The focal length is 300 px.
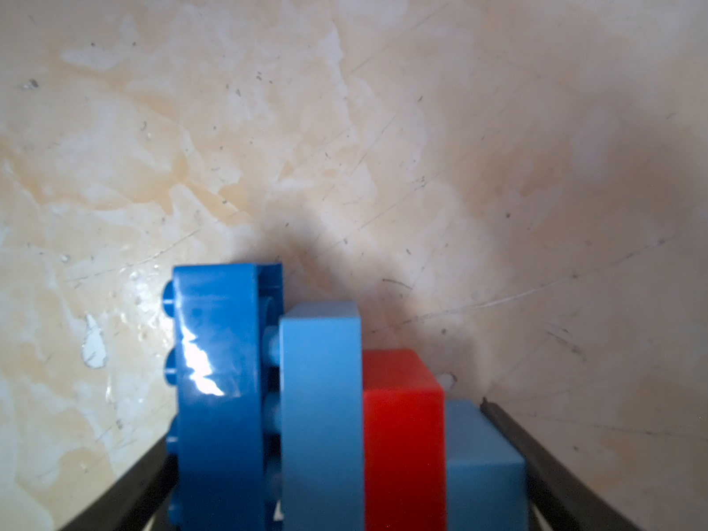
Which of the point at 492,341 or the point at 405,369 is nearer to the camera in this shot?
the point at 405,369

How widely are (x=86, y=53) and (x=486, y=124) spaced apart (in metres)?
0.138

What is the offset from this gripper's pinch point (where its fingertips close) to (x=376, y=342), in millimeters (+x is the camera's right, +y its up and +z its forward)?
(11, 25, 7)

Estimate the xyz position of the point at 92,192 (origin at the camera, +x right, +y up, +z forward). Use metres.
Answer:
(-0.088, 0.023, 0.096)

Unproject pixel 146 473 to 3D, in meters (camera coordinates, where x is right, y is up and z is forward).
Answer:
(-0.048, -0.045, 0.067)

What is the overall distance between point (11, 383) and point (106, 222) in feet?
0.192

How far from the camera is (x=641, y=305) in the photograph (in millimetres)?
109

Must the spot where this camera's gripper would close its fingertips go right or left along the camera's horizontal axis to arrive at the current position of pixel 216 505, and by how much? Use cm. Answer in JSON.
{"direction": "left", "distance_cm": 2.8}

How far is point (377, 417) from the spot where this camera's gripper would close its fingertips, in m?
0.033

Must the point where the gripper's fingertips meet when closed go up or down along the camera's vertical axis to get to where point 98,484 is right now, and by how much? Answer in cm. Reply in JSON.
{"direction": "down", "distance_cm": 1.9}

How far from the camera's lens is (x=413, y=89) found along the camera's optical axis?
0.104 metres

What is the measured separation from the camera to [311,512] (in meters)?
0.068

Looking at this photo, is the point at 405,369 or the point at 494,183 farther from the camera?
the point at 494,183

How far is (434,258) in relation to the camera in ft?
0.342

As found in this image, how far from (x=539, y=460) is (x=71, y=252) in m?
0.148

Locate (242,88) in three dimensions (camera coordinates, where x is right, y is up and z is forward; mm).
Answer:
(-38, 57, 99)

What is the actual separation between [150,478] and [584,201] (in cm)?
14.9

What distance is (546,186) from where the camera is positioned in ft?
0.350

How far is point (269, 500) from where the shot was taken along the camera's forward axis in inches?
2.70

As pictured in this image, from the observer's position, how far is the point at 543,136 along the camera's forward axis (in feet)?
0.350

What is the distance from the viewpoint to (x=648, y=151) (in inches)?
4.30

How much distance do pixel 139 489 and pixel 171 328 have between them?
4.6 centimetres

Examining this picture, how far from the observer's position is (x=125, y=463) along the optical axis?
9.7cm

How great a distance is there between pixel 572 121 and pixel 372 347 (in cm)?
10.2

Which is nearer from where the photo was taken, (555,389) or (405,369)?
(405,369)
